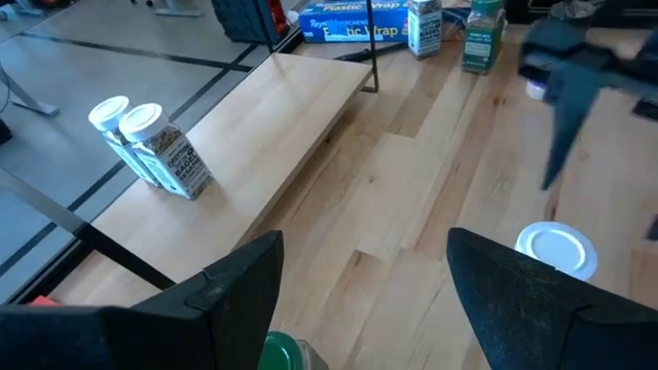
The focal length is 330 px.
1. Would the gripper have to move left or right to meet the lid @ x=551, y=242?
right
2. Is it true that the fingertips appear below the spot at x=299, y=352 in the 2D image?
no
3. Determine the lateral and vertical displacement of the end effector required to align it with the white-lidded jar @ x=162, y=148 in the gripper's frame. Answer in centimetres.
18.2 centimetres left / 2.2 centimetres down
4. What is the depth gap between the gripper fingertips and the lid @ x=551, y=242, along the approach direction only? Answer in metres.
roughly 0.094 metres
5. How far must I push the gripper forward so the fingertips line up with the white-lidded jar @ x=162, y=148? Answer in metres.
roughly 0.233 metres
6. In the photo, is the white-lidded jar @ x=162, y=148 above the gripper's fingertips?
yes
